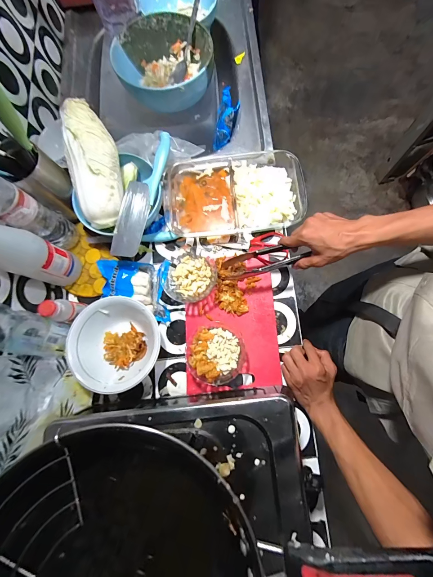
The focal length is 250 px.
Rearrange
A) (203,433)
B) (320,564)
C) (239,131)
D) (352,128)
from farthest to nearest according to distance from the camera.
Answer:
(352,128) → (239,131) → (203,433) → (320,564)

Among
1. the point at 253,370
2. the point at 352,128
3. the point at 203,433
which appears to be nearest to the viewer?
the point at 203,433

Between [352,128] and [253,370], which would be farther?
[352,128]

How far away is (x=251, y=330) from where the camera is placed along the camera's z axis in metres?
0.51

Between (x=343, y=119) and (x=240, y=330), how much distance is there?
5.364 feet

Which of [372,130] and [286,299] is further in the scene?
[372,130]

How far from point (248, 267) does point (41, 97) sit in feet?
1.91

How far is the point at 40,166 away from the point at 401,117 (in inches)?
70.44

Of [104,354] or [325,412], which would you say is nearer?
[325,412]

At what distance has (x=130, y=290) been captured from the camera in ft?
1.73

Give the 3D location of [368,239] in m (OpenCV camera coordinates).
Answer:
(0.223, -0.073, 0.347)

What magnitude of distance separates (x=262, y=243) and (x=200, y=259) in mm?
135

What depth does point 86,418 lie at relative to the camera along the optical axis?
40.7 cm

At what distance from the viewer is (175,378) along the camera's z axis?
517 mm

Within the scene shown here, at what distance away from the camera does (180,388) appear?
1.679 ft

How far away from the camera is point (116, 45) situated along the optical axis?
49.0 cm

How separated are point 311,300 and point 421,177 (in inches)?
30.79

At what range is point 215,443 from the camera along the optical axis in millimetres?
376

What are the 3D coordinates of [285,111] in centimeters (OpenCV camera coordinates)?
(42.0, -106.0, 142.6)

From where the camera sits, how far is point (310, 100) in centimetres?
140.8

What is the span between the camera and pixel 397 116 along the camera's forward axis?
1324mm

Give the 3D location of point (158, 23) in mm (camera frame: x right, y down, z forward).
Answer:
(-115, -543, 502)

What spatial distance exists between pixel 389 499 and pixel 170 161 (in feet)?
2.14
